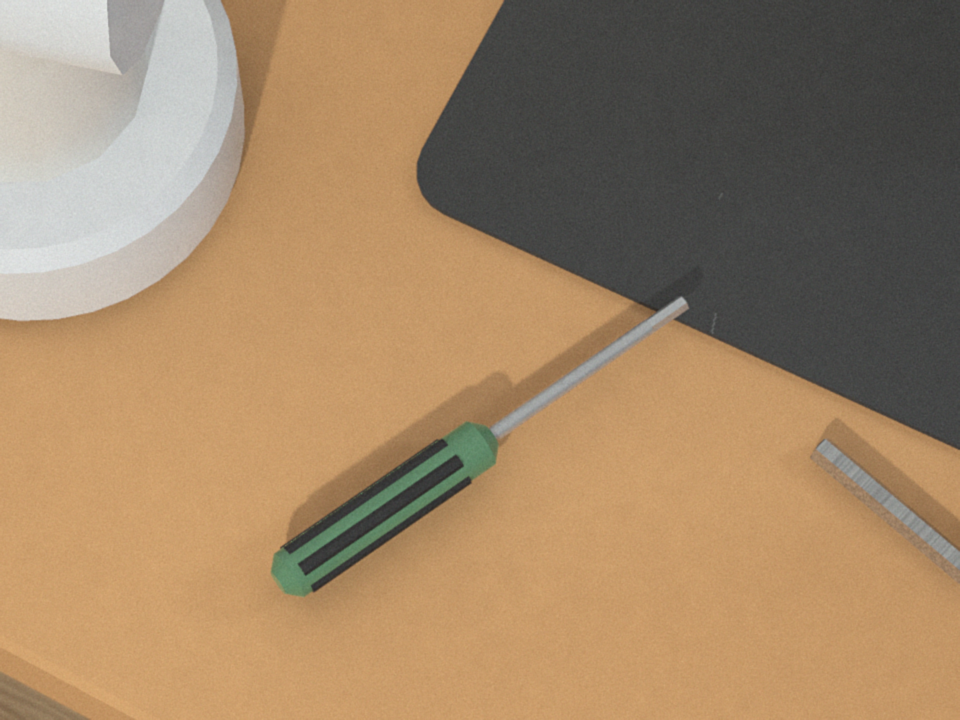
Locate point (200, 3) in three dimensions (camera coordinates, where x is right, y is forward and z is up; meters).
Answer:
(-0.062, 0.815, 0.079)

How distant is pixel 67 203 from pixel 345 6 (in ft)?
0.311

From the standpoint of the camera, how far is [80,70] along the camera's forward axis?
762 mm

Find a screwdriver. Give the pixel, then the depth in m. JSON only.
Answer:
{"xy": [427, 480], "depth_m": 0.795}

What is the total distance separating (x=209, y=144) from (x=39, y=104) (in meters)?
0.051

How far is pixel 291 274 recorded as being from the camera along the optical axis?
829 mm

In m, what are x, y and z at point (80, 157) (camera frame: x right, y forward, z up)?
(-0.087, 0.797, 0.044)

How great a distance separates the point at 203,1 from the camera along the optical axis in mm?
815

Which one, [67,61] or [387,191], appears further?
[387,191]

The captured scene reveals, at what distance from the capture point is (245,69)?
848 mm

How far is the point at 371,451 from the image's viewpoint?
0.813m

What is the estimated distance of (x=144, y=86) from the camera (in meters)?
0.808

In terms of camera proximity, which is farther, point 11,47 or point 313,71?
point 313,71

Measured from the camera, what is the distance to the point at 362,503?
794 millimetres

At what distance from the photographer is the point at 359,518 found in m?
0.792

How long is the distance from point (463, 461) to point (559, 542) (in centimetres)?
2.9

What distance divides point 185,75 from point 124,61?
0.089m
